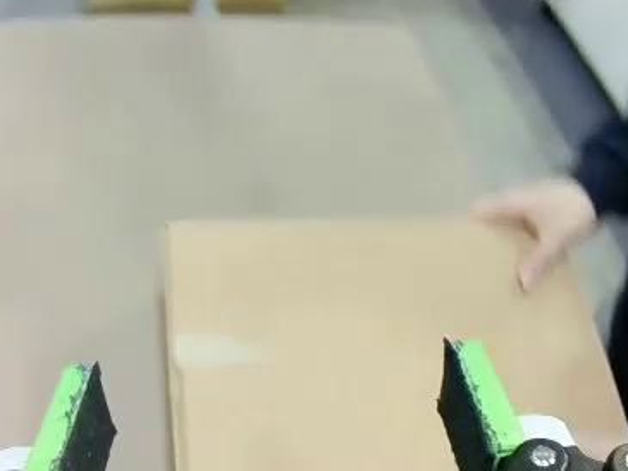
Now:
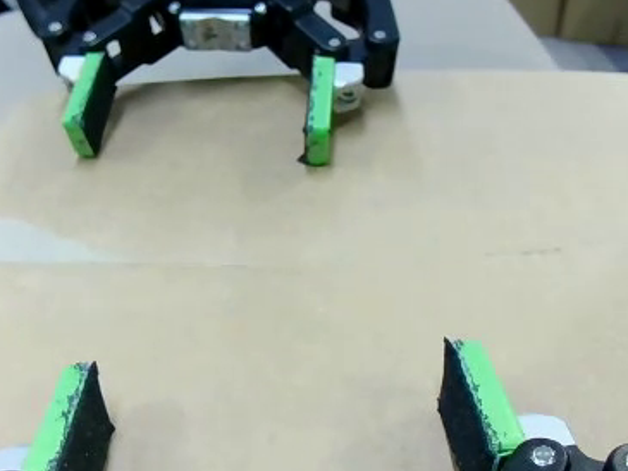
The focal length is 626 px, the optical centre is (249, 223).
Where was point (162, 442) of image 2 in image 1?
[342, 440]
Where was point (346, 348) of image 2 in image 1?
[396, 394]
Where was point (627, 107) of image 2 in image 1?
[506, 246]
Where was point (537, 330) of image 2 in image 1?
hidden
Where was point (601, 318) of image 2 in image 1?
hidden
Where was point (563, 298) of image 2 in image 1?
hidden
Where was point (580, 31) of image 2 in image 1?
out of view
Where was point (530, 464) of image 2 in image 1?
on the gripper
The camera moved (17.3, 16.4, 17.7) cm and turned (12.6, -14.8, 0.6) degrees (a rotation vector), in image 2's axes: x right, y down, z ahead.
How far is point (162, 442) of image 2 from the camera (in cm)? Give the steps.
Match in image 1: (342, 440)
Lens distortion: too large to triangulate
Estimated depth ≈ 13.8 cm
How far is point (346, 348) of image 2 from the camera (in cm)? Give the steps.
Match in image 1: (396, 394)
Lens distortion: too large to triangulate
Estimated depth ≈ 15.5 cm
